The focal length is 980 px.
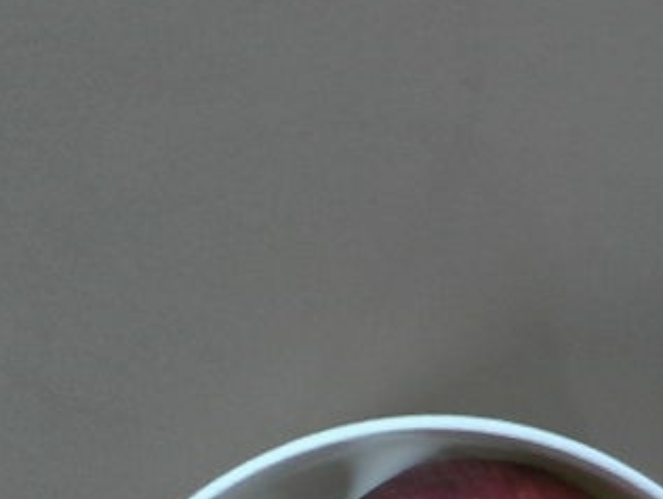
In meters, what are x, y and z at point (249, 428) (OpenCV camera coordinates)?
(-0.016, 0.035, 0.195)

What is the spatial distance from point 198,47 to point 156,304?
0.051m

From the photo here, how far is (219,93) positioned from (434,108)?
1.67 inches

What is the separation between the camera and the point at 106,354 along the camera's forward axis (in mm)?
197

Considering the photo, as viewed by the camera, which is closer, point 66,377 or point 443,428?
point 443,428

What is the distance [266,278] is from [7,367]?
0.053 metres

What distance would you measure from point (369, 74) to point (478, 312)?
52 mm

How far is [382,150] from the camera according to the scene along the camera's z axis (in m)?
0.192

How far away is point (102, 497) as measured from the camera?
0.198m

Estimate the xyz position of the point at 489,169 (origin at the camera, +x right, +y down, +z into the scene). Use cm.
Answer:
(3.1, -1.6, 19.0)

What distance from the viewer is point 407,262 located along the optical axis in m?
0.192

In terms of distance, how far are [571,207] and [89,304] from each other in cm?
9.6

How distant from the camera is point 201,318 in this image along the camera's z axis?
0.196m

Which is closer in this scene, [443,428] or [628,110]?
[443,428]

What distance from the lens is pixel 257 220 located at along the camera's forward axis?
0.637 ft

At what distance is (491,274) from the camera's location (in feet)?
0.625

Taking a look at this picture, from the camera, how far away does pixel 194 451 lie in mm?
196

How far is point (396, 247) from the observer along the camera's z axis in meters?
0.192

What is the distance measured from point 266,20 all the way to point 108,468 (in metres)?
0.093

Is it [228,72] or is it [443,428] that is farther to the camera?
[228,72]

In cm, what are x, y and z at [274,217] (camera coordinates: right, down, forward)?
(-1.1, -0.6, 19.4)
